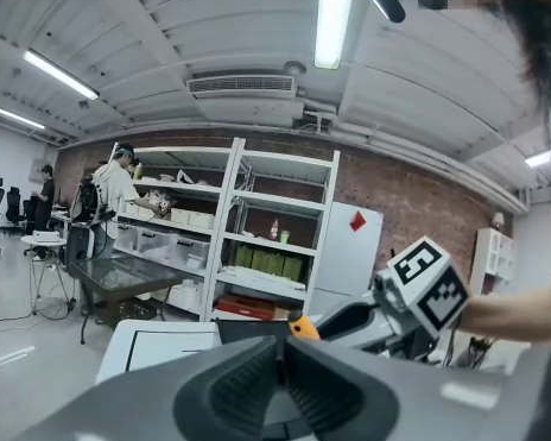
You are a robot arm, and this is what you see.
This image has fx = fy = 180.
The spot at (350, 315) appears at a camera distance of 0.22 m.
In camera coordinates, the spot at (299, 113) has a depth of 2.08 m.
The spot at (178, 134) sits 2.76 m from the camera.
The scene depth at the spot at (358, 175) is 2.34 m.
The depth of the spot at (178, 93) is 2.36 m.
The range from the camera to the spot at (305, 139) is 2.47 m.
The z-distance from the camera to the spot at (209, 131) is 2.68 m.
